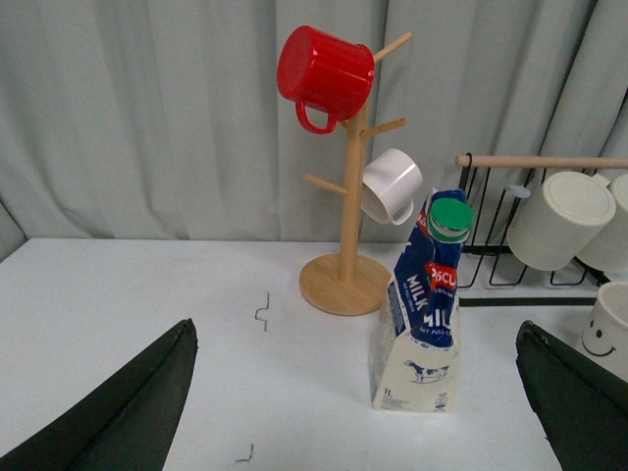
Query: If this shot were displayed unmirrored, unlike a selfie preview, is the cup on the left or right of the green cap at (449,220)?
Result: left
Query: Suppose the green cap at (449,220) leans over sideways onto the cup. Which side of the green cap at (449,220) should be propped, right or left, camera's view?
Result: left
